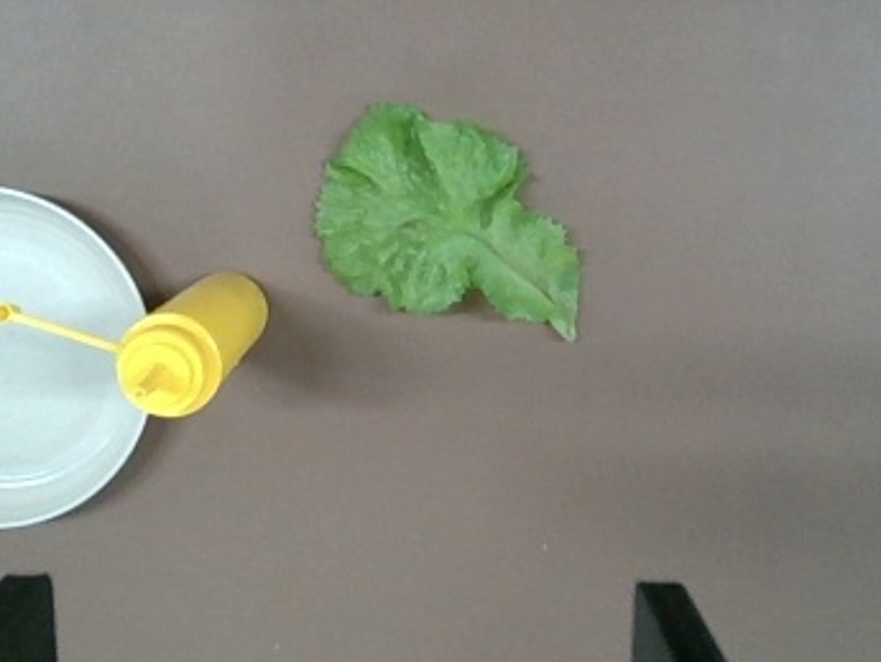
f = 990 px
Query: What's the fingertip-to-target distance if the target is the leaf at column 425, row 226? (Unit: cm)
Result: Distance is 39.9 centimetres.
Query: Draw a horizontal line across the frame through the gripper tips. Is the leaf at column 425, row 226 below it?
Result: No.
